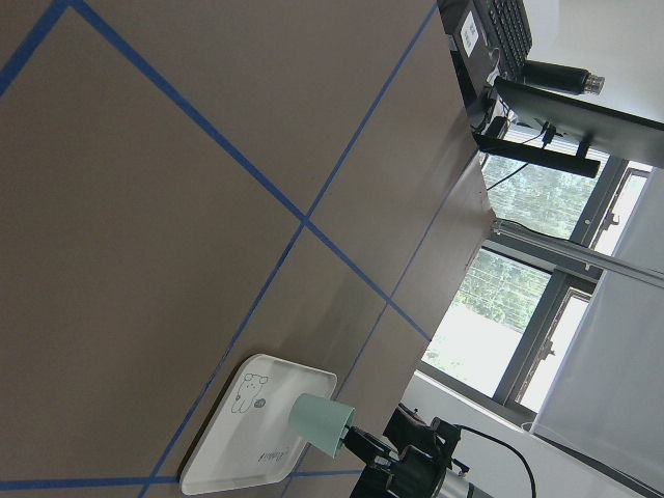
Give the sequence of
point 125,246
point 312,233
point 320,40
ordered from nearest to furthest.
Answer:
point 125,246
point 320,40
point 312,233

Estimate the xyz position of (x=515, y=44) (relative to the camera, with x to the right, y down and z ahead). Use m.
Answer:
(0.483, -0.547, 1.270)

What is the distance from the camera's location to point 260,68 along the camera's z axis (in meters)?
0.52

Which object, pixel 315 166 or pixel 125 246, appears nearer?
pixel 125 246

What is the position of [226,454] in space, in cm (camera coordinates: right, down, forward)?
(-16.1, 31.3, 73.8)

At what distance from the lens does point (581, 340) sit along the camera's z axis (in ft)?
7.85

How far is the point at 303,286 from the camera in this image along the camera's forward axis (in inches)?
29.04

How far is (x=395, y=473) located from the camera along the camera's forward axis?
0.69 m

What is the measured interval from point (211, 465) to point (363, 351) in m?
0.40

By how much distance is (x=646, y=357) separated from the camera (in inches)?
88.51

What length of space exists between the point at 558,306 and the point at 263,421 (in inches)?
89.61

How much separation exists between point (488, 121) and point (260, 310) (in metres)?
0.86

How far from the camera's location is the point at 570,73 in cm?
134.5

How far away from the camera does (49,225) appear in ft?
1.31

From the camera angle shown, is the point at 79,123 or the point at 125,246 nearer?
the point at 79,123

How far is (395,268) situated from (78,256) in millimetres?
654

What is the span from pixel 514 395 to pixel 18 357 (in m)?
2.59

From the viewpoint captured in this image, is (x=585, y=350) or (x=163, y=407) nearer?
(x=163, y=407)

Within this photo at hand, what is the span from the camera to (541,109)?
3.297 ft

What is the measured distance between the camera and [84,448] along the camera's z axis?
1.697 ft

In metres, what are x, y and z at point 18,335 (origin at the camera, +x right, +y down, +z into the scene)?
(-0.271, 0.073, 0.414)

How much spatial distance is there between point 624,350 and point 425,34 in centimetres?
215.4

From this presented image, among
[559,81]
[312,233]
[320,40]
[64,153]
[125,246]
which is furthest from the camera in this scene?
[559,81]
